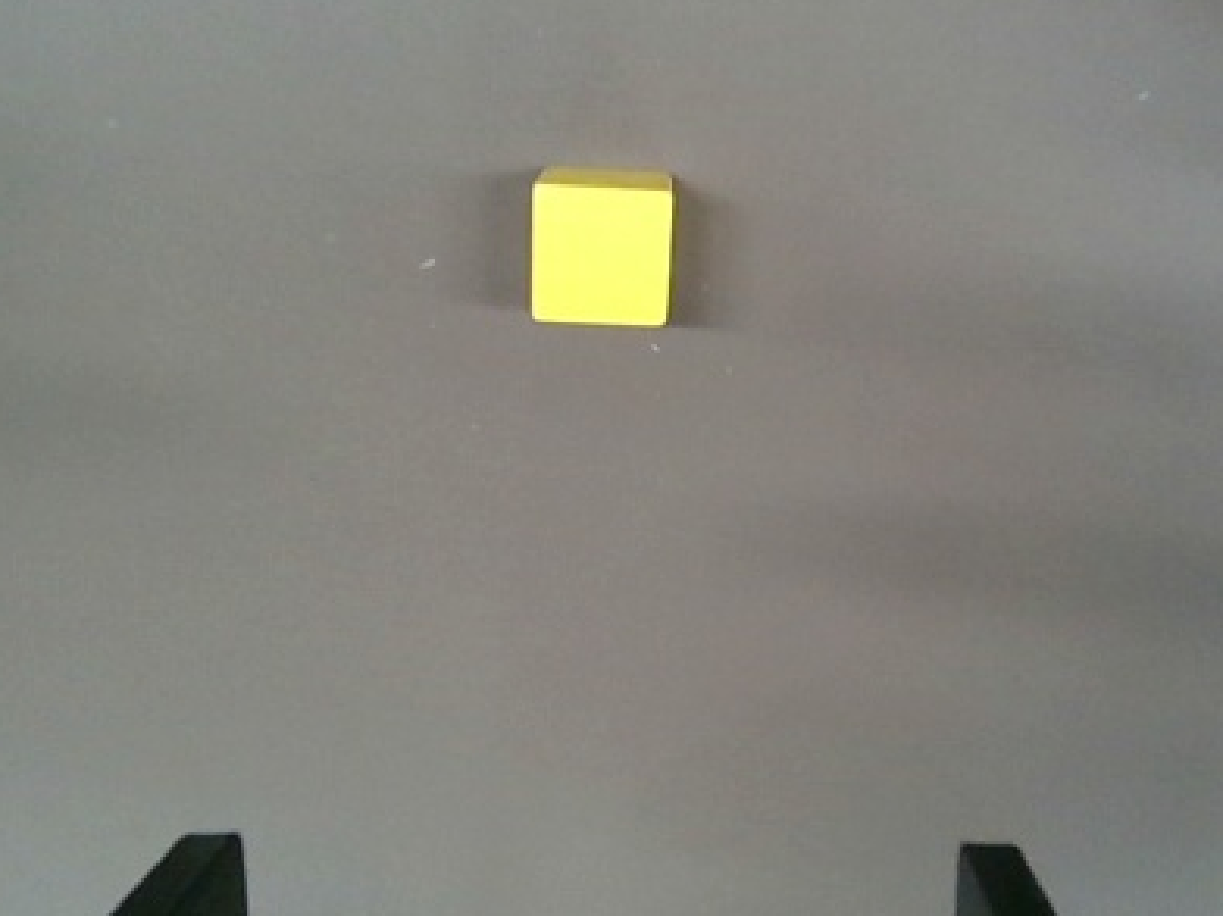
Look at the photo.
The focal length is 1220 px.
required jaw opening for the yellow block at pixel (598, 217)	49 mm.
